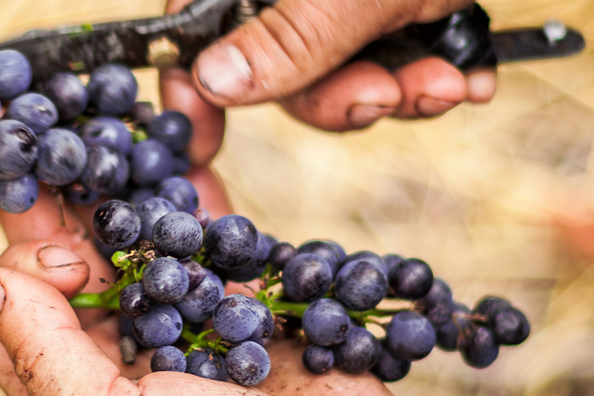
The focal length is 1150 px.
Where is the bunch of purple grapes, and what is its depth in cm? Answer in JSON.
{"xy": [277, 299], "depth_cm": 35.0}
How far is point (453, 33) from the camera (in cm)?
38.5
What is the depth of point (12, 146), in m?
0.311
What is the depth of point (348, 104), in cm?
40.2
